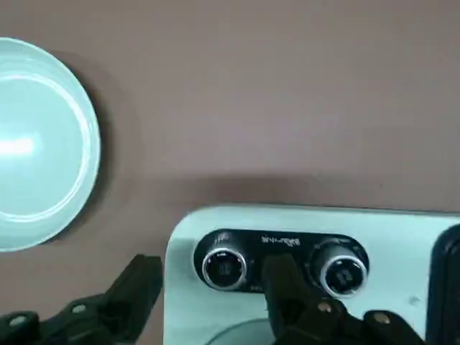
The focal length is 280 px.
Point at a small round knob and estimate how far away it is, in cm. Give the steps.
Pixel: (341, 272)
Edge pixels: (322, 287), (355, 253)
Apparent span = sqrt((355 - 322)**2 + (287 - 253)**2) = 47 px
True span ~ 3.4 cm
Distance = focal length * true span / apparent span = 280 * 3.4 / 47 = 20.3 cm
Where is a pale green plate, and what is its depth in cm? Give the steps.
Pixel: (50, 140)
Edge pixels: (50, 54), (50, 238)
Apparent span = 238 - 54 = 184 px
True span ~ 17.2 cm
Distance = focal length * true span / apparent span = 280 * 17.2 / 184 = 26.2 cm
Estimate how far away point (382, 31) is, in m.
0.257
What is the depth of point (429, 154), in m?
0.260
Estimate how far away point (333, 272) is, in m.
0.195
